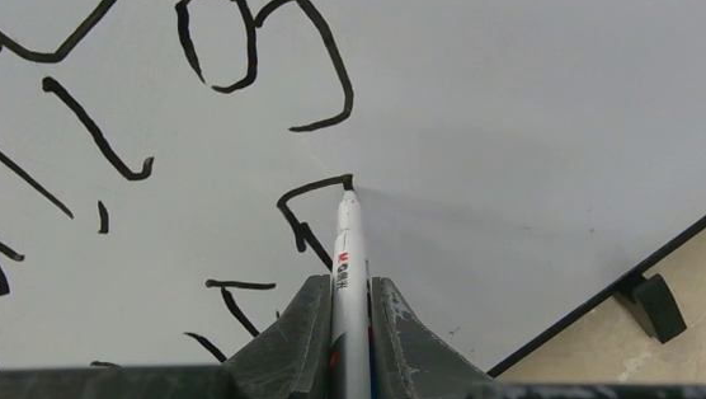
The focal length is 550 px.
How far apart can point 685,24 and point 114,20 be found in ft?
0.61

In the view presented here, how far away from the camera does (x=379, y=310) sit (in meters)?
0.12

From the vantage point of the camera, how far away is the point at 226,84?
16.8 centimetres

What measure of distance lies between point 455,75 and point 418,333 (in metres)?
0.10

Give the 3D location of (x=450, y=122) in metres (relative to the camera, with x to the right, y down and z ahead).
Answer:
(0.033, -0.026, 0.188)

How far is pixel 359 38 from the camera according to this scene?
0.17m

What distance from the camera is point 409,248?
0.684ft

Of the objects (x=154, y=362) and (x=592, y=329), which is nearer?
(x=154, y=362)

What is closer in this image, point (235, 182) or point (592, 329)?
point (235, 182)

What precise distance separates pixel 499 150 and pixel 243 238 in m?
0.10

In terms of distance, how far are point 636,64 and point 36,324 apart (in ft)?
0.75

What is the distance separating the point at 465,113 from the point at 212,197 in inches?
3.53

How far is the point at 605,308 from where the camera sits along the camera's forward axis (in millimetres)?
257

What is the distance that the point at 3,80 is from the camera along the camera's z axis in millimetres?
156

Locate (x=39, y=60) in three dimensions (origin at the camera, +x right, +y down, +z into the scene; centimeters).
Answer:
(-8.8, -3.9, 15.5)

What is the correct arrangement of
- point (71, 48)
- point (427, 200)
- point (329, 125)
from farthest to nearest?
1. point (427, 200)
2. point (329, 125)
3. point (71, 48)

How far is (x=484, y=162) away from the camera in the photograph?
19.8 centimetres

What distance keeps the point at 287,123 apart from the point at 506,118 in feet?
0.25

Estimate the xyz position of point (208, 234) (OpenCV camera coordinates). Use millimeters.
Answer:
(-49, 12, 189)

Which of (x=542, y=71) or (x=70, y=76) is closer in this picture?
(x=70, y=76)

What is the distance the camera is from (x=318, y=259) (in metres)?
0.20

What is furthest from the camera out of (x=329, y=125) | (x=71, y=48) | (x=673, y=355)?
(x=673, y=355)

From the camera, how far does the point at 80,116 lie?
0.538 ft
